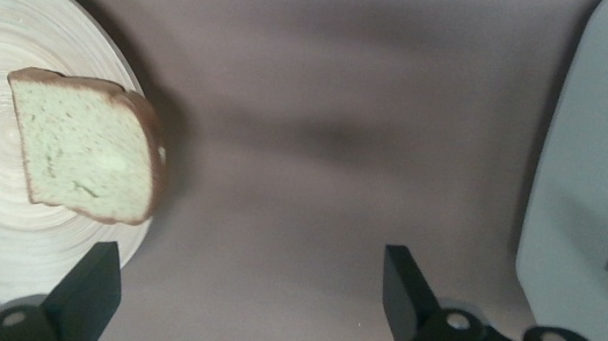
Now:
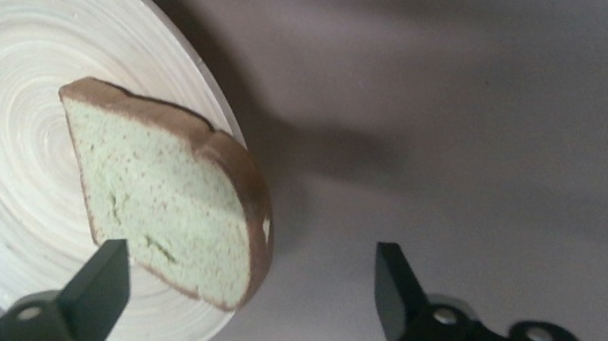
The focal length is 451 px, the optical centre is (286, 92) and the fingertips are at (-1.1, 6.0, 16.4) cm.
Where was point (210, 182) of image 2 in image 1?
[123, 122]
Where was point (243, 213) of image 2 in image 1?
[145, 139]
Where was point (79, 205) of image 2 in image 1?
[15, 179]
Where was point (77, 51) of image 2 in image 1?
[19, 48]
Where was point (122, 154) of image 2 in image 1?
[57, 116]
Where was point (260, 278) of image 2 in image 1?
[160, 191]
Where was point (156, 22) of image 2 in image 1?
[83, 18]
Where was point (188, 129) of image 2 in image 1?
[107, 88]
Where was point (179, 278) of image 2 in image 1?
[100, 210]
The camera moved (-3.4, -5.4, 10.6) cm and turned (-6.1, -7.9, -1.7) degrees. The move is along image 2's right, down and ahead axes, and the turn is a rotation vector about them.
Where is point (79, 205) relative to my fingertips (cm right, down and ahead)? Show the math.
In image 1: (15, 179)
Lens distortion: small
With the camera's turn undone = (15, 179) rotated by (6.1, 7.9, 1.7) degrees = (95, 119)
Disparity in y = 119 - 205 = -86 px
Pixels from centre = 119 - 92 = 27 px
Depth = (focal length × move down - pixels from centre × move ahead) / disparity = (451 × (-5.4) - 27 × 10.6) / (-86) = (-2435.4 - 286.2) / (-86) = -2721.6 / (-86) = 31.6 cm
Right of the camera ≈ -14.7 cm
Down from the camera ≈ 8.1 cm
From the fingertips = (right, down, depth) - fingertips = (-14.7, 8.1, 31.6) - (-1.1, 6.0, 16.4) = (-13.6, 2.1, 15.2) cm
Is that point where the fingertips would close? no
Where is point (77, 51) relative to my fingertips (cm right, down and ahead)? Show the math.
In image 1: (19, 48)
Lens distortion: small
With the camera's turn undone = (19, 48) rotated by (6.1, 7.9, 1.7) degrees = (96, -3)
Disparity in y = -3 - 51 = -54 px
Pixels from centre = -3 - 92 = -95 px
Depth = (focal length × move down - pixels from centre × move ahead) / disparity = (451 × (-5.4) - (-95) × 10.6) / (-54) = (-2435.4 - (-1007)) / (-54) = -1428.4 / (-54) = 26.5 cm
Right of the camera = (x - centre x) × depth / focal length = (77 - 286) × 26.5 / 451 = -12.3 cm
Down from the camera = (y - centre y) × depth / focal length = (51 - 92) × 26.5 / 451 = -2.4 cm
From the fingertips = (right, down, depth) - fingertips = (-12.3, -2.4, 26.5) - (-1.1, 6.0, 16.4) = (-11.2, -8.4, 10.1) cm
Is that point where the fingertips would close? no
